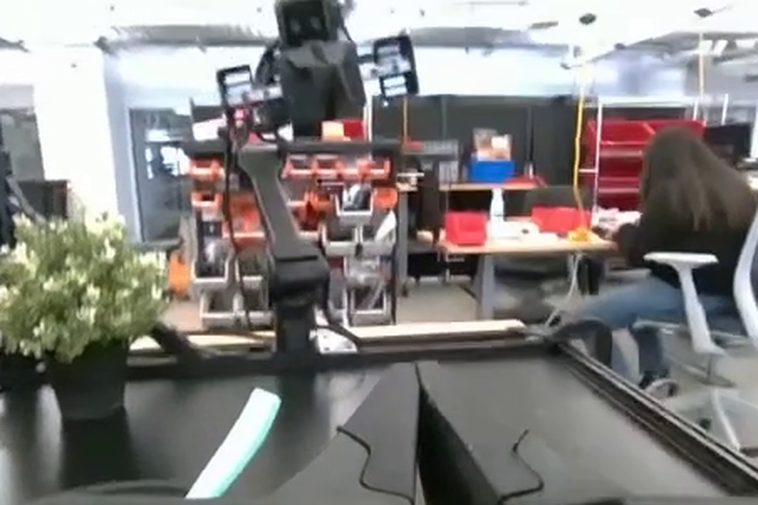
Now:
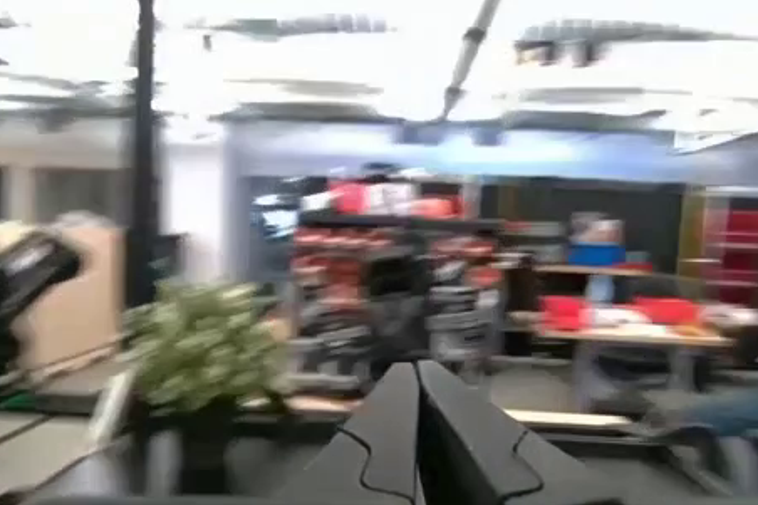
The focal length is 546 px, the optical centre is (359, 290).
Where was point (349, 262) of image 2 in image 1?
[249, 194]
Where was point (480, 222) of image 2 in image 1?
[380, 144]
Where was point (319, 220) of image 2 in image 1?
[212, 150]
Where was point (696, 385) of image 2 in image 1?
[589, 287]
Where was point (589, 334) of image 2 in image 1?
[492, 248]
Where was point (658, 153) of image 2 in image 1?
[547, 67]
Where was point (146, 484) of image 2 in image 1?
[36, 444]
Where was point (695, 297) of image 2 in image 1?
[584, 205]
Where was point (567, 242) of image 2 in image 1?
[468, 159]
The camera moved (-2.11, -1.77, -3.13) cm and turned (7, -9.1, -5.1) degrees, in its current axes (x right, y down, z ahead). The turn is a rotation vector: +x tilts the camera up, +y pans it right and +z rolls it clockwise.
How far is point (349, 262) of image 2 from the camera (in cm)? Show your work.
In image 1: (249, 194)
Lens distortion: small
Without the rotation = (249, 194) rotated by (-7, 9.1, 5.1) degrees = (344, 258)
Parallax in x = 344 - 349 = -5 px, too small to triangulate
Depth by eye: about 225.8 cm
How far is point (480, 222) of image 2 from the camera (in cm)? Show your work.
In image 1: (380, 144)
Lens distortion: small
Without the rotation = (380, 144) rotated by (-7, 9.1, 5.1) degrees = (477, 218)
Parallax in y = 218 - 222 = -4 px, too small to triangulate
Depth by eye: about 213.8 cm
